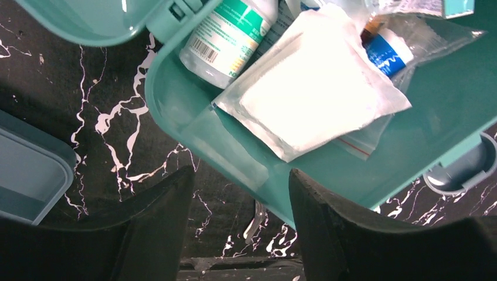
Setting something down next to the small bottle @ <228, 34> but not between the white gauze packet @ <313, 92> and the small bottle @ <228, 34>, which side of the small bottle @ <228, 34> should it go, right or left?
left
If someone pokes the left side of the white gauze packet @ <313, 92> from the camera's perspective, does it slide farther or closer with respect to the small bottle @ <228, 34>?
farther
